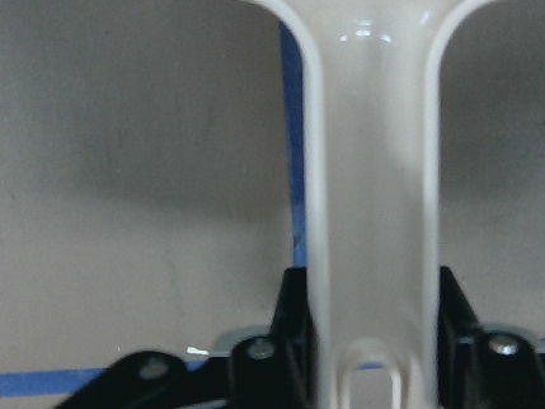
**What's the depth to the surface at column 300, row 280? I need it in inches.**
5.7 inches

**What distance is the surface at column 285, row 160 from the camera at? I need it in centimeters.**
21.0 centimeters

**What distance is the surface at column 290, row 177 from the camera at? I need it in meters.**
0.211 meters

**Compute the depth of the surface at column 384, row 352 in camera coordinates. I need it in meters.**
0.147 meters

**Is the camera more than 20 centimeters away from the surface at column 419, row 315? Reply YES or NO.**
NO

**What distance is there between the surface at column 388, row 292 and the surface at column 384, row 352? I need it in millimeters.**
16 millimeters

